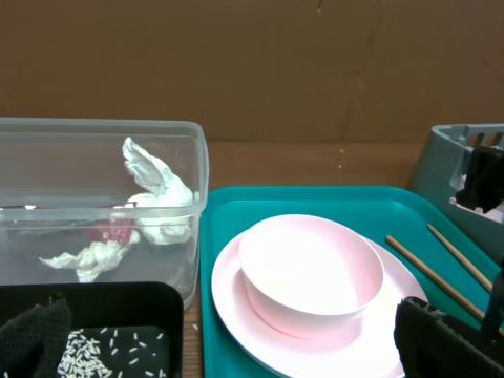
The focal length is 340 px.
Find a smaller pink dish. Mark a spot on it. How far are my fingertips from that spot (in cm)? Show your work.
Where the fingertips would meet: at (231, 310), depth ≈ 9.5 cm
Smaller pink dish: at (313, 272), depth ≈ 32.8 cm
Forward = object depth − fingertip depth = 32.8 − 9.5 = 23.3 cm
Right of the fingertips ≈ 7.7 cm
Down from the fingertips ≈ 4.5 cm
Distance = √(forward² + right² + down²) = √(23.3² + 7.7² + 4.5²) = 24.9 cm
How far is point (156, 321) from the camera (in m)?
0.273
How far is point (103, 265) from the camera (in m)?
0.308
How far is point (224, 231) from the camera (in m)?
0.393
